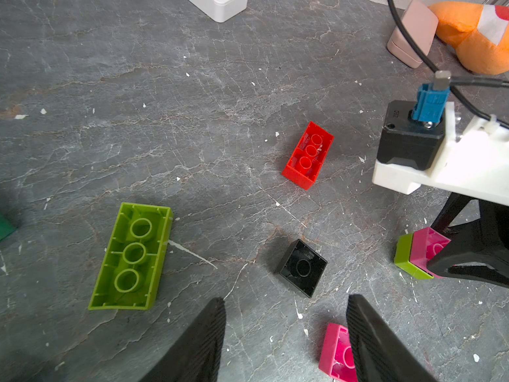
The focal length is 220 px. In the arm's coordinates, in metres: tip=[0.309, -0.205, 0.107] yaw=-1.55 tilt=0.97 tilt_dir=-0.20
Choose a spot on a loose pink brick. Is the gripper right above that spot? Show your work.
Loose pink brick: at (335, 356)
Where the gripper would land: (251, 308)
Offset right in the image ≈ 0.064 m
Offset up in the image ≈ -0.031 m
Image right, in the arm's axes = (cos(yaw), sin(yaw)) = (cos(-1.55), sin(-1.55)) = (0.021, -1.000)
Image up, in the arm's axes = (-sin(yaw), cos(yaw)) = (1.000, 0.021)
Move = offset right × image right + offset up × image up = 0.064 × (0.021, -1.000) + (-0.031) × (1.000, 0.021) = (-0.030, -0.065) m
Target = tip + move = (0.309, -0.205) + (-0.030, -0.065) = (0.279, -0.270) m
Distance to move = √((-0.030)² + (-0.065)²) = 0.072 m
Lined up (within 0.02 m)? 0.072 ≥ 0.02, so no
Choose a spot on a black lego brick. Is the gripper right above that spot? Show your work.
Black lego brick: at (303, 268)
Where the gripper would land: (251, 308)
Offset right in the image ≈ 0.038 m
Offset up in the image ≈ 0.027 m
Image right, in the arm's axes = (cos(yaw), sin(yaw)) = (cos(-1.55), sin(-1.55)) = (0.021, -1.000)
Image up, in the arm's axes = (-sin(yaw), cos(yaw)) = (1.000, 0.021)
Move = offset right × image right + offset up × image up = 0.038 × (0.021, -1.000) + 0.027 × (1.000, 0.021) = (0.028, -0.037) m
Target = tip + move = (0.309, -0.205) + (0.028, -0.037) = (0.337, -0.242) m
Distance to move = √(0.028² + (-0.037)²) = 0.046 m
Lined up (within 0.02 m)? 0.046 ≥ 0.02, so no
